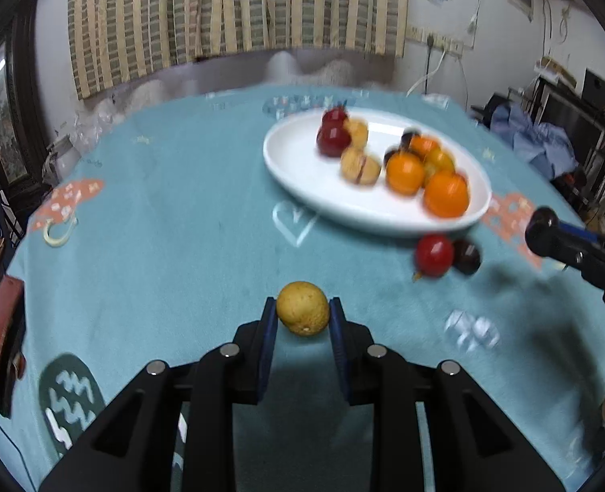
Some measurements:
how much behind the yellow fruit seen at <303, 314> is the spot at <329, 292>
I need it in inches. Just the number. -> 2.1
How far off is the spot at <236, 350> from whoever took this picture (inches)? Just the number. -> 3.1
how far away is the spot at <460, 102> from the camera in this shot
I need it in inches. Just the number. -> 37.0
